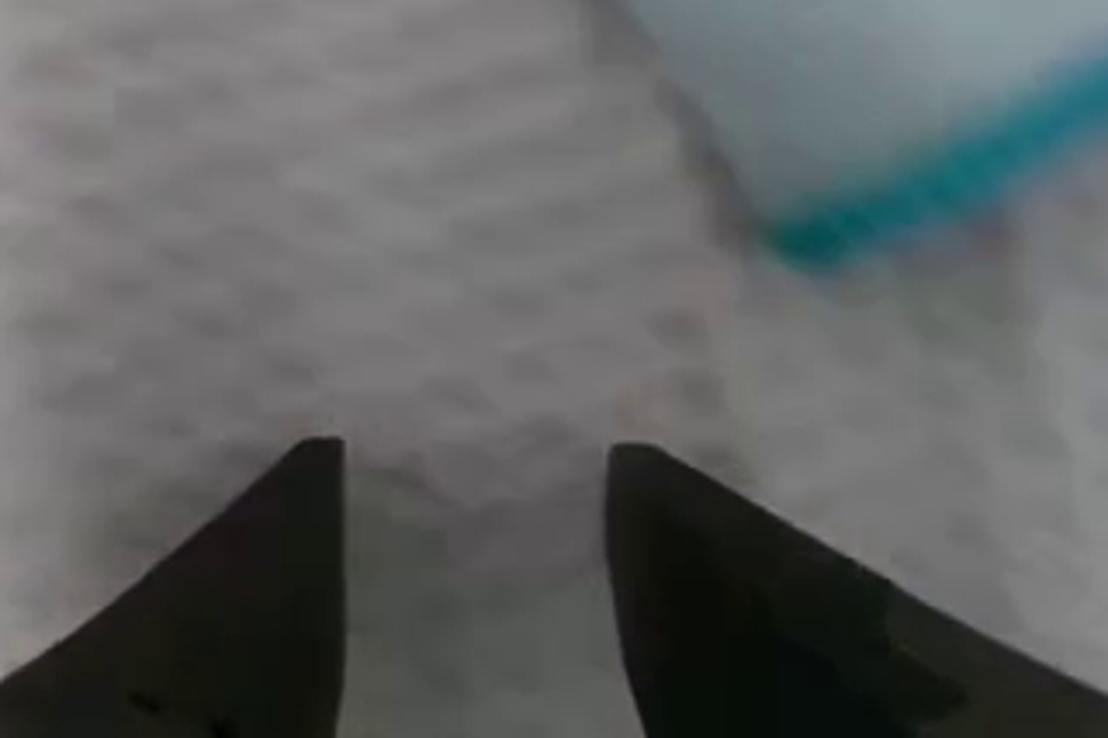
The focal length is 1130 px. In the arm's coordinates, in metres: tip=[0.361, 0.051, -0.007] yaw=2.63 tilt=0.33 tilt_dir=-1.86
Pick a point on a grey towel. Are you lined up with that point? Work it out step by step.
Grey towel: at (150, 213)
Spot straight below the gripper: (497, 494)
Error right in the picture ~ -0.037 m
Error up in the picture ~ 0.029 m
Picture right, in the arm's axes = (cos(yaw), sin(yaw)) = (cos(2.63), sin(2.63)) = (-0.872, 0.490)
Picture up, in the arm's axes = (-sin(yaw), cos(yaw)) = (-0.490, -0.872)
Move = error right * picture right + error up * picture up = -0.037 * (-0.872, 0.490) + 0.029 * (-0.490, -0.872) = (0.018, -0.043) m
New position = tip + move = (0.361, 0.051) + (0.018, -0.043) = (0.379, 0.008) m
Length of the move = sqrt(0.018**2 + (-0.043)**2) = 0.047 m
Lined up (within 0.02 m)? 0.047 >= 0.02, so no
